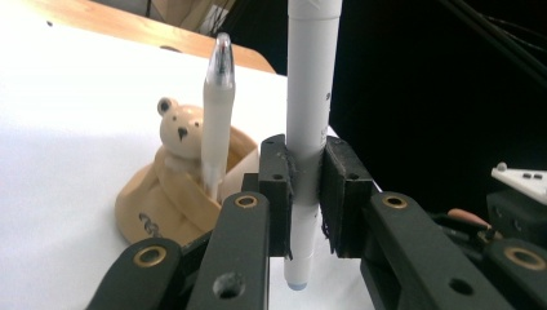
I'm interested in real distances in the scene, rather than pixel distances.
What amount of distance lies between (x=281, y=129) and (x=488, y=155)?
909mm

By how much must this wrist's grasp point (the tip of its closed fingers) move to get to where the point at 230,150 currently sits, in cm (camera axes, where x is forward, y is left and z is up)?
(8.1, 3.9, 0.5)

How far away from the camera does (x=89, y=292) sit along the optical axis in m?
0.147

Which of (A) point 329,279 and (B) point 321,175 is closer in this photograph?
(B) point 321,175

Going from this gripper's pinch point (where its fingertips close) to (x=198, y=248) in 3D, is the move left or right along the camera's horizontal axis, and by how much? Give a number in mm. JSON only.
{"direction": "left", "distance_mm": 28}

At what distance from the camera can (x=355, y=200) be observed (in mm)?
78

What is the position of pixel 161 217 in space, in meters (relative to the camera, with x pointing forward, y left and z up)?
(0.149, 0.060, -0.033)

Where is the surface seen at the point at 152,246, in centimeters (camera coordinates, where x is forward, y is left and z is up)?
(6.0, 2.6, -2.0)

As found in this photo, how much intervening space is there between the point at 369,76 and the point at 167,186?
3.560 ft

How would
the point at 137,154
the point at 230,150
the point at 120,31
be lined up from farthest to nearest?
the point at 120,31 > the point at 137,154 > the point at 230,150

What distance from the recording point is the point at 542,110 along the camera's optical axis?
867 mm

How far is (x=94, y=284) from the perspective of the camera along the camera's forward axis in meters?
0.151

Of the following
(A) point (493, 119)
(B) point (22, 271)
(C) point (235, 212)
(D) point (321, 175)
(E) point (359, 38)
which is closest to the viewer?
(C) point (235, 212)

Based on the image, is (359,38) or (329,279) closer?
(329,279)

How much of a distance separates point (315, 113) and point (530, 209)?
0.210 metres

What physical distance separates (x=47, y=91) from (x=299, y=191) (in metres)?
0.221

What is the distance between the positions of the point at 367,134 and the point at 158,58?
3.142ft

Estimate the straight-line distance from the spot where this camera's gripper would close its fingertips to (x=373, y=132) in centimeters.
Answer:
108.4

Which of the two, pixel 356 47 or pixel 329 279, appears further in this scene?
pixel 356 47

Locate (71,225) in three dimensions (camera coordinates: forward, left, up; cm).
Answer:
(16.2, 11.8, -4.1)

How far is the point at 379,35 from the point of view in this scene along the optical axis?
1.042 metres

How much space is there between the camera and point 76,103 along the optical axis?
0.715ft

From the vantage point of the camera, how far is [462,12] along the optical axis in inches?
35.53

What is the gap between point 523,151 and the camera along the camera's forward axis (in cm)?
90.7

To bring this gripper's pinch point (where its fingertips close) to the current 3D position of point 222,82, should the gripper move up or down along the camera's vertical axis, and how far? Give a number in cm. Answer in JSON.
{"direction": "up", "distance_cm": 2.7}

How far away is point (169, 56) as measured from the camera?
0.344m

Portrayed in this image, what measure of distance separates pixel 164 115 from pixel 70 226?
0.310 feet
